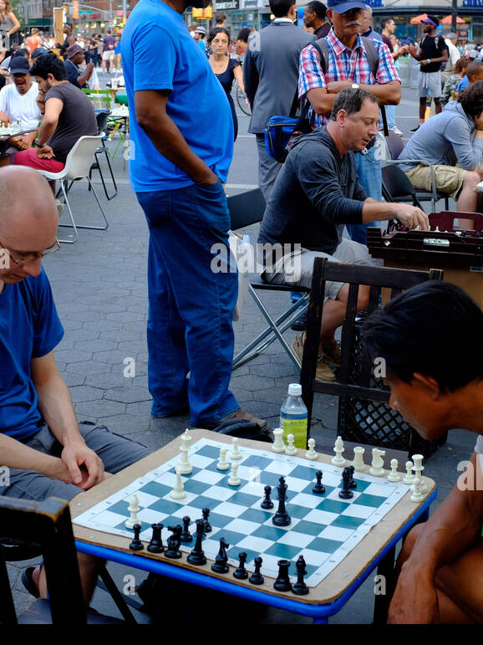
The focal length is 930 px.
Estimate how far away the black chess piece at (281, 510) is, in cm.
234.0
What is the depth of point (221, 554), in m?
2.102
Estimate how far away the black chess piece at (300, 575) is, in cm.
201.4
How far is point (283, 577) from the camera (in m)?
2.006
